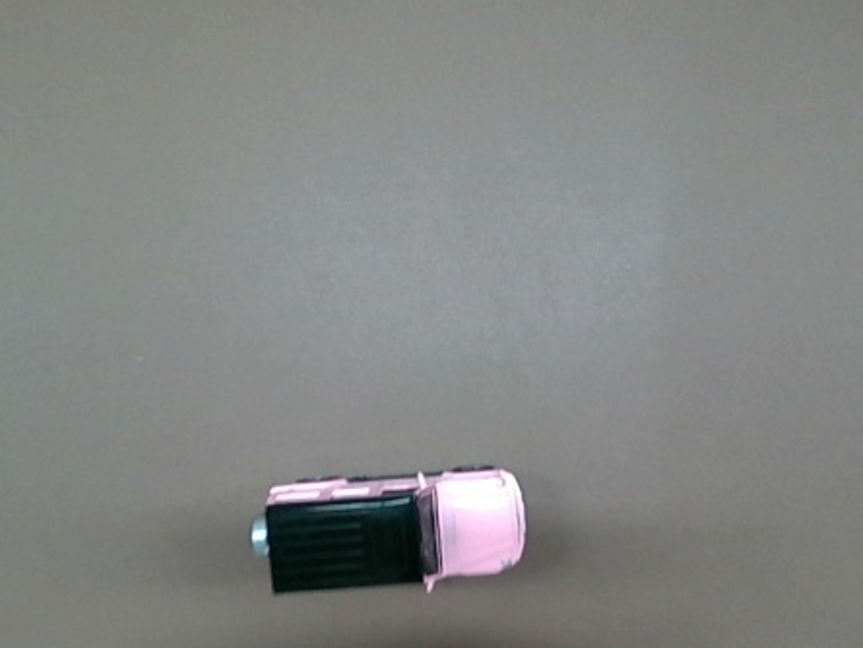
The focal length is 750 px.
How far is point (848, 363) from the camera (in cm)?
38.3
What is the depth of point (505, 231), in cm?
37.7
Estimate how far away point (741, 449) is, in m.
0.387
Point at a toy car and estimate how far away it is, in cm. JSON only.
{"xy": [425, 528], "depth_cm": 34.9}
